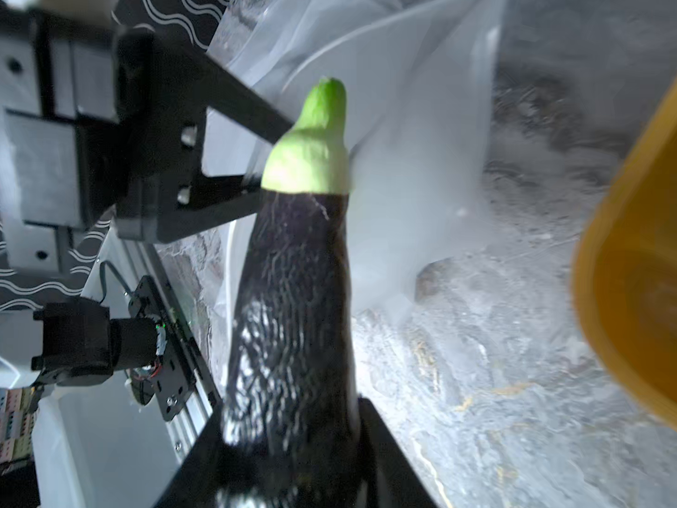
Question: Depth comparison between the dark purple eggplant at (296, 280) and the spot at (622, 27): which is farther? Answer in a sentence.
Answer: As for the dark purple eggplant at (296, 280) and the spot at (622, 27), the farther away is the spot at (622, 27).

Question: Depth comparison between the spot at (670, 341) and the spot at (128, 30): which is farther? Answer in a sentence.
Answer: As for the spot at (670, 341) and the spot at (128, 30), the farther away is the spot at (670, 341).

Question: Any idea how far the spot at (243, 317) is from the dark purple eggplant at (296, 280)? Answer in a sentence.
Answer: A straight line from the spot at (243, 317) to the dark purple eggplant at (296, 280) would be 1.5 cm long.

Question: Depth of the spot at (93, 123) from the viewer? Answer in a sentence.
Answer: From the viewpoint of this photo, the spot at (93, 123) is 8.6 cm away.

Question: What distance separates the spot at (243, 317) from the camera? Answer in a sentence.
Answer: The spot at (243, 317) lies at roughly 7.3 cm from the camera.

